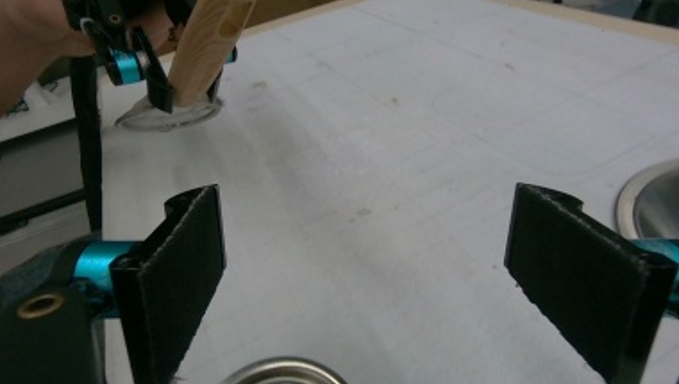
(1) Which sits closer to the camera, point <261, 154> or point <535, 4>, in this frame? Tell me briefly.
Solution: It looks like point <261, 154> is nearer.
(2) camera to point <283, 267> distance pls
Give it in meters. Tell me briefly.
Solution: Point <283, 267> sits about 0.224 m away.
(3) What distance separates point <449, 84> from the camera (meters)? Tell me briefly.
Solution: Approximately 0.365 m.
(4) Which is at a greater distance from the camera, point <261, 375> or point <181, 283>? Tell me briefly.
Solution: The more distant is point <261, 375>.
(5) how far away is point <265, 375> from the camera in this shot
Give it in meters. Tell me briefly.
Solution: Its depth is about 0.164 m.
